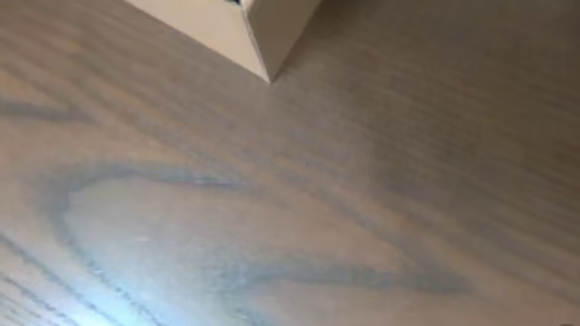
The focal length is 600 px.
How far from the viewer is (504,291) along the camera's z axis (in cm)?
27.5

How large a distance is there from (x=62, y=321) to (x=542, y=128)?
0.24m

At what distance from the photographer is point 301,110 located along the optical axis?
0.944ft

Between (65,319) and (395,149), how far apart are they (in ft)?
0.58

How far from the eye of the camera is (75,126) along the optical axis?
29.2 cm

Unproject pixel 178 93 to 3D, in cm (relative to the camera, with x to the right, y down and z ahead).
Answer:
(-5.5, -3.4, 29.1)

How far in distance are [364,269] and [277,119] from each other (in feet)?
0.26

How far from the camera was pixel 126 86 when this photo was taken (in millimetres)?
293

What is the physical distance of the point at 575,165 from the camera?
0.28 meters

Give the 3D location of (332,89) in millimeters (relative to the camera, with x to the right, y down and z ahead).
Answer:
(20, -35, 288)

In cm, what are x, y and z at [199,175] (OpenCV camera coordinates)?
(-4.4, 0.6, 28.7)

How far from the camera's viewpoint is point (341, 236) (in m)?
0.28

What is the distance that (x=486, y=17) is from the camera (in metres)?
0.29

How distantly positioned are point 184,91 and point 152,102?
1.7 centimetres

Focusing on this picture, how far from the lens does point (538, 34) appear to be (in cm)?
28.6

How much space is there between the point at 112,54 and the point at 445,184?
6.79 inches

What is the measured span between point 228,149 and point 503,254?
0.13m

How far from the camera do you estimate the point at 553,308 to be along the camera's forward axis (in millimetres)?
273
